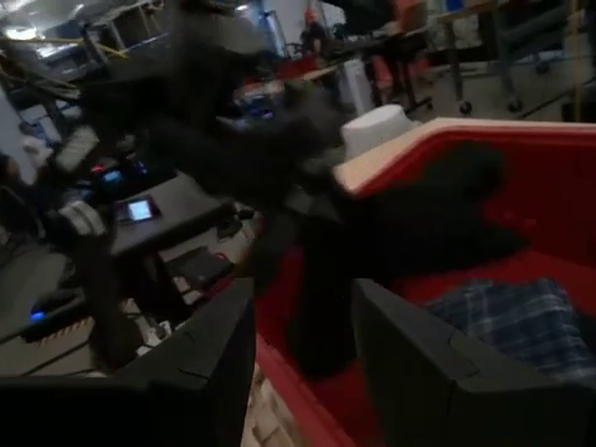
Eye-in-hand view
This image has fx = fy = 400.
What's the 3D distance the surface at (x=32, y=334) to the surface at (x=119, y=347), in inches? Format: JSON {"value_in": 20.9}
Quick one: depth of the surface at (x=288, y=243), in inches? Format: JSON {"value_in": 11.1}
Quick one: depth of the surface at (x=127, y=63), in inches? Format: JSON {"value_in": 12.4}
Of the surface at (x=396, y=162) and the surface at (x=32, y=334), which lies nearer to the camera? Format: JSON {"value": "surface at (x=396, y=162)"}
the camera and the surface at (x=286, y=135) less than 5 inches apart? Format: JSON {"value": false}
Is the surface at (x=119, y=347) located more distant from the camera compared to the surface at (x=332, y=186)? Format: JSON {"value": true}
